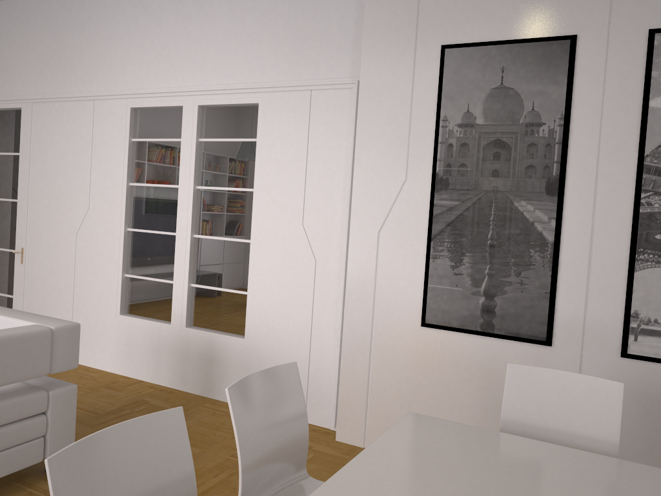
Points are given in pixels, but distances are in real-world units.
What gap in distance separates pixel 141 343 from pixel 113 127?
1.94 meters

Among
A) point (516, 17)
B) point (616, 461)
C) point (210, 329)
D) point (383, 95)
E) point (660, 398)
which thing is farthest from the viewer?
point (210, 329)

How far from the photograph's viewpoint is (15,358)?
2.89m

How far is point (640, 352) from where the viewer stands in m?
3.09

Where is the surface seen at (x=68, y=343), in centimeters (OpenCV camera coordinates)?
(-145, 60, 316)

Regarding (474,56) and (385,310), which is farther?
(385,310)

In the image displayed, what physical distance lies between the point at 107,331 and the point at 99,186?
4.33ft

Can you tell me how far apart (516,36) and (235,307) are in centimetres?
282

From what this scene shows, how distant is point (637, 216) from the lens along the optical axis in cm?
310

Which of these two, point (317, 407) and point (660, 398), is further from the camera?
point (317, 407)

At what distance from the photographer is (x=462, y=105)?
11.6 ft

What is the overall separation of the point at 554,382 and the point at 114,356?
395 cm

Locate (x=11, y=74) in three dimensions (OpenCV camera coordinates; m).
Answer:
(-3.23, -1.63, 5.78)

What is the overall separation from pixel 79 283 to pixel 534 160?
4.17 meters

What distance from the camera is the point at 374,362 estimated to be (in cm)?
382

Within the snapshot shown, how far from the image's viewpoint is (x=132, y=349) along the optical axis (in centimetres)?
504

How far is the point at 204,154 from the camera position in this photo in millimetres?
4720

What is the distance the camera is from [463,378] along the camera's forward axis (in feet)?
11.6

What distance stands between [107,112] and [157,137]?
0.62m

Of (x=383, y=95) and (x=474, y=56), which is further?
(x=383, y=95)

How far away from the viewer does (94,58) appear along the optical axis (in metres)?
5.24

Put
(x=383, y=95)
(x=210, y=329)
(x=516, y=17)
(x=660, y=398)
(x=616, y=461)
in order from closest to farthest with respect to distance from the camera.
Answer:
1. (x=616, y=461)
2. (x=660, y=398)
3. (x=516, y=17)
4. (x=383, y=95)
5. (x=210, y=329)

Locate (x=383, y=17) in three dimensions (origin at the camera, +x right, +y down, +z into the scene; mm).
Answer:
(347, -1439, 3775)
